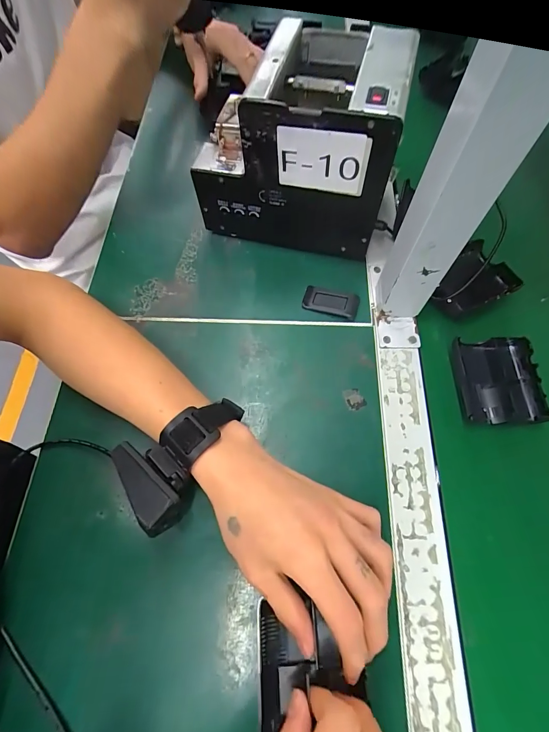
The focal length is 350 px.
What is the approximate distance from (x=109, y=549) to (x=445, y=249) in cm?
34.9

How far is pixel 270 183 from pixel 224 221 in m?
0.08

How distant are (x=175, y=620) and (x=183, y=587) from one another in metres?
0.02

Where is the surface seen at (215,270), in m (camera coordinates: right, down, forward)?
(-0.065, -0.104, 0.379)

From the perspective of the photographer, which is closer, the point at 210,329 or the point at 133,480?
the point at 133,480

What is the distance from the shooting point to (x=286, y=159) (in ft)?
0.95

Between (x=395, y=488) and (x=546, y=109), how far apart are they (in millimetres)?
258

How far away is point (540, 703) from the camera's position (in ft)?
0.87

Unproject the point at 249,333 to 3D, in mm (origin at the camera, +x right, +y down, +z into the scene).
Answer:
(-26, -32, 350)

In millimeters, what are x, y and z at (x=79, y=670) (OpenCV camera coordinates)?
(-135, 211, 240)

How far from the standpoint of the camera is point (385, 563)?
0.758 feet

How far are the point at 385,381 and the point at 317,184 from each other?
7.38 inches

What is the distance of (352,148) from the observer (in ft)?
0.88

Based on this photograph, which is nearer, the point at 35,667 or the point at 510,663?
the point at 35,667

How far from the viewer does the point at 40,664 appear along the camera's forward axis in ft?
0.79

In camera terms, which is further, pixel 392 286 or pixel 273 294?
pixel 273 294

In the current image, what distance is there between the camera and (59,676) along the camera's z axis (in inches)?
9.39

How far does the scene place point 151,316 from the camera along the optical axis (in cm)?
35.5

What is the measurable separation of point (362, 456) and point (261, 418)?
0.09 m

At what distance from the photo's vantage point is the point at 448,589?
25.8cm

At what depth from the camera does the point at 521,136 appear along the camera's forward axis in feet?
0.60
